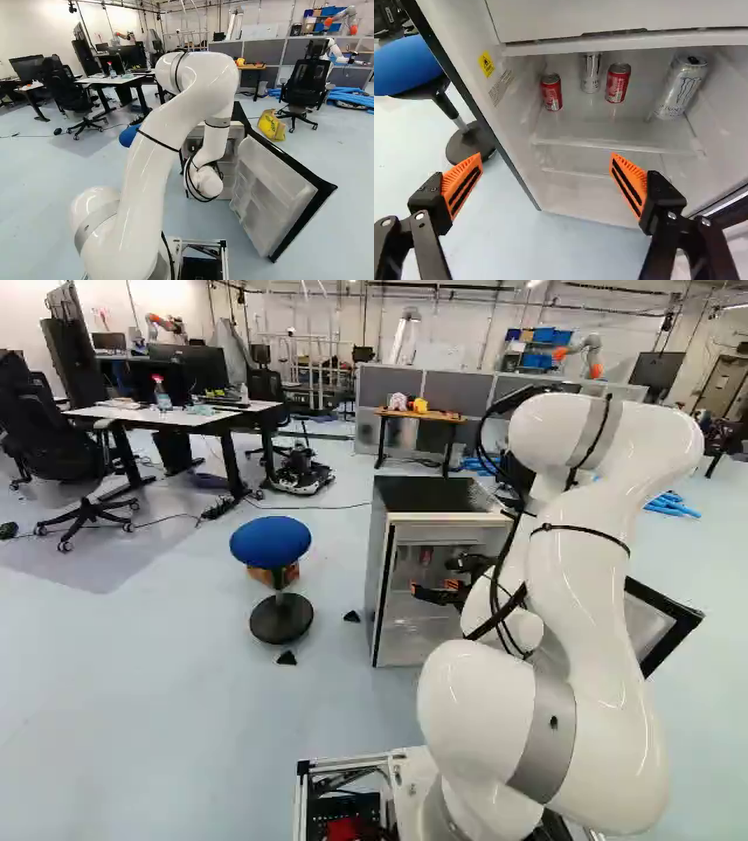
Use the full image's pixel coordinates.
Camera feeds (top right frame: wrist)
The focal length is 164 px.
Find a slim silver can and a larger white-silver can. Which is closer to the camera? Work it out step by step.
Slim silver can: at (592, 74), depth ≈ 47.7 cm
Larger white-silver can: at (681, 87), depth ≈ 33.8 cm
Compare the depths: 33.8 < 47.7
Closer: larger white-silver can
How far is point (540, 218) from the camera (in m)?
0.646
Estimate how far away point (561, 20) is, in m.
0.214
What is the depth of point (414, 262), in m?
0.607
